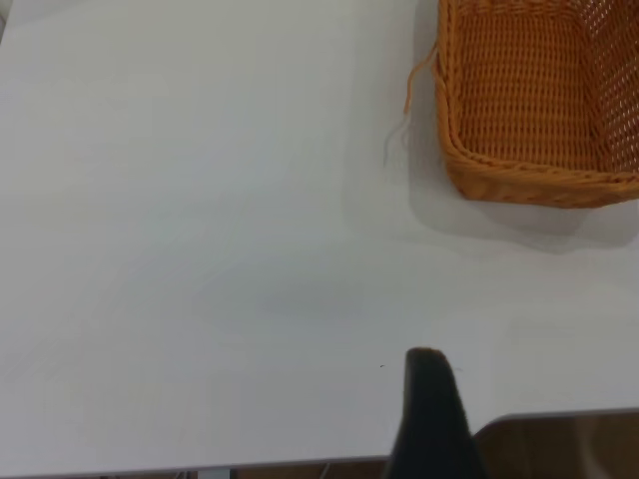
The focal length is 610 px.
[request] please estimate depth for point x=22, y=360
[A] 0.453 m
[B] 0.277 m
[reply] A
[request] Which is nearer in depth, the brown basket at x=539, y=185 or point x=577, y=102?
[A] the brown basket at x=539, y=185
[B] point x=577, y=102
[reply] A
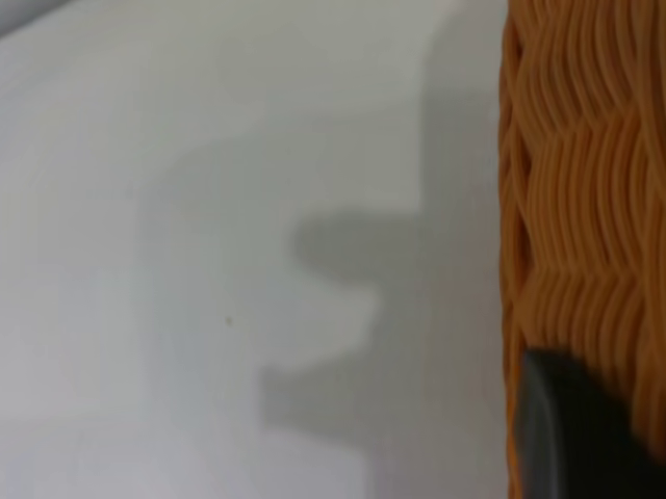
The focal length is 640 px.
[request] please estimate depth for point x=348, y=99
[A] 0.289 m
[B] 1.145 m
[C] 0.457 m
[D] 0.724 m
[reply] A
